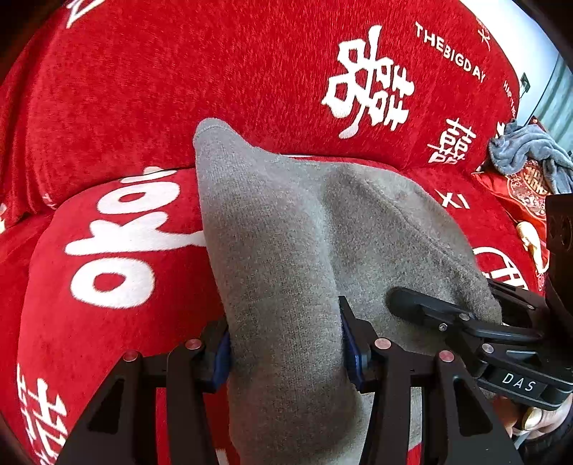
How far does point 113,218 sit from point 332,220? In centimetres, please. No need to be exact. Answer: 27 centimetres
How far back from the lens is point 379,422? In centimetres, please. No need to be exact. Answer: 4 centimetres
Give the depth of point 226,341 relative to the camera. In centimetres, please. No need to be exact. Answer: 8 centimetres
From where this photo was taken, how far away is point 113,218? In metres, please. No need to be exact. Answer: 0.22 metres
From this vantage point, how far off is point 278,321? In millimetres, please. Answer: 87 millimetres
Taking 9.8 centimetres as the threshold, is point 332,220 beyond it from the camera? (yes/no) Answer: yes
